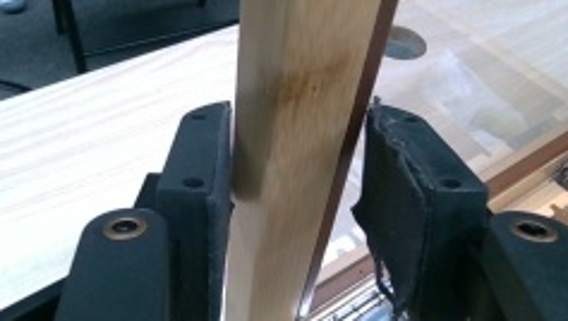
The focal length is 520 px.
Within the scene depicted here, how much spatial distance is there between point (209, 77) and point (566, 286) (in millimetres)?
340

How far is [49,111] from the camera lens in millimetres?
340

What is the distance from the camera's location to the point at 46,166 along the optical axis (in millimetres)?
309

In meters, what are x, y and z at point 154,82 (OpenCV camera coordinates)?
(-0.094, -0.057, 0.370)

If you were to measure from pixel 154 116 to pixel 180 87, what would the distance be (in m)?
0.035

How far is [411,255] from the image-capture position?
0.257ft

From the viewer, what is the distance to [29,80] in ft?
4.151

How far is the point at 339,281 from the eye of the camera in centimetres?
18.0

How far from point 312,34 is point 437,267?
0.124ft

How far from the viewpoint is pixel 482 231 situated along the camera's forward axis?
7.5cm

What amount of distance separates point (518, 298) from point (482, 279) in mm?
10

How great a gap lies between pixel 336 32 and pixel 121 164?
0.264 metres

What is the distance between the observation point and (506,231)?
2.70 inches

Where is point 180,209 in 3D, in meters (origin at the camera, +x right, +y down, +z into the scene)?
(-0.015, 0.007, 0.074)

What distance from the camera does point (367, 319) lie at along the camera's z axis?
18.6 cm

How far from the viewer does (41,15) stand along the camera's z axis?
143.7 cm

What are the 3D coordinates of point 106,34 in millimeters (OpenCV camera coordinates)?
(-494, -350, 1402)

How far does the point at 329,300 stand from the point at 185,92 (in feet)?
0.742
